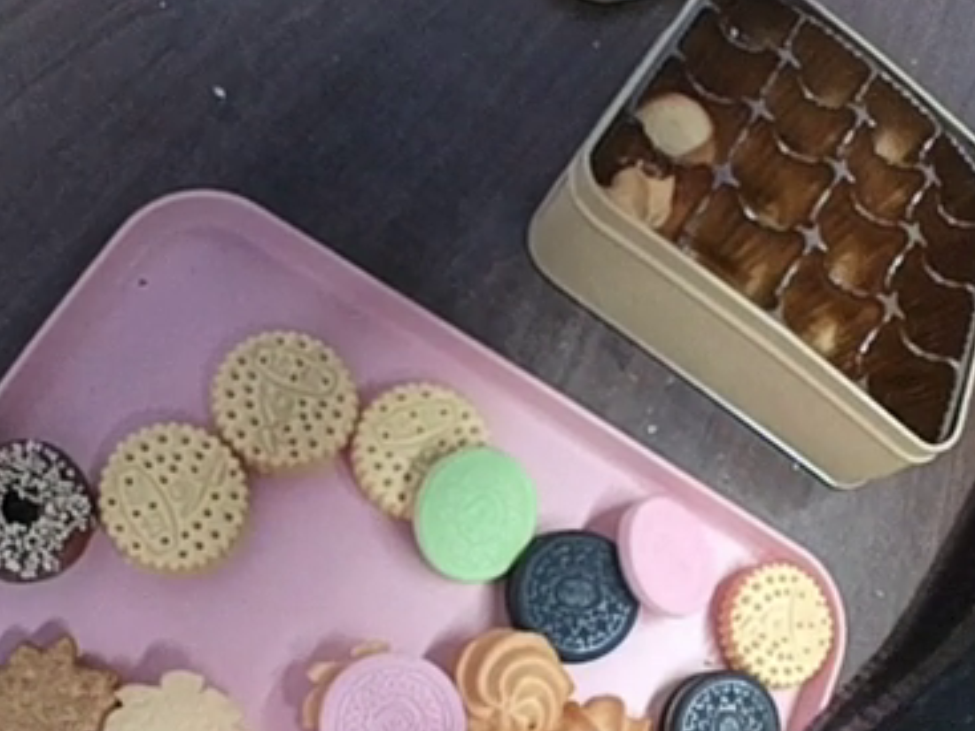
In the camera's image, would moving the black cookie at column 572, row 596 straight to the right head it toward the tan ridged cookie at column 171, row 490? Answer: No.
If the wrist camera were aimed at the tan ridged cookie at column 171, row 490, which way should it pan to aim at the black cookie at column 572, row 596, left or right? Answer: Right.
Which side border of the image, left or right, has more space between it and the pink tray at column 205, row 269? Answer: Right.
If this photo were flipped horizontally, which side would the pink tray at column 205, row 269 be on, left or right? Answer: Right.
